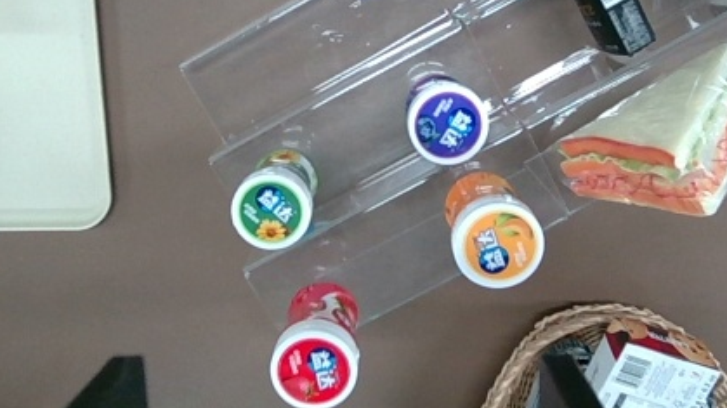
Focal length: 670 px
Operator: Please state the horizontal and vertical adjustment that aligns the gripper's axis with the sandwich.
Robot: right by 16.4 cm, up by 1.5 cm
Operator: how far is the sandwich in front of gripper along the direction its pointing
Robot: 22.5 cm
